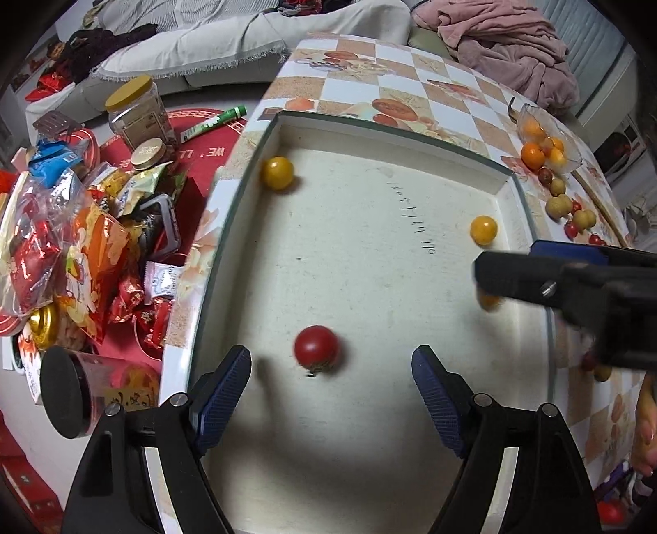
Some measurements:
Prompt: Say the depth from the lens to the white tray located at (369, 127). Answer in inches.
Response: 6.4 in

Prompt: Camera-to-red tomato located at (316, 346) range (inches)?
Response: 4.4 in

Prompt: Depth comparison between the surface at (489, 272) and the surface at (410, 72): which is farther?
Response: The surface at (410, 72)

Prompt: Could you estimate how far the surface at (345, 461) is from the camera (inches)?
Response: 4.4 in

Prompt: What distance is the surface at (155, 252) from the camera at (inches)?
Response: 11.1 in

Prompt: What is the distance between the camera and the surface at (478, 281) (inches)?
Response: 3.7 in

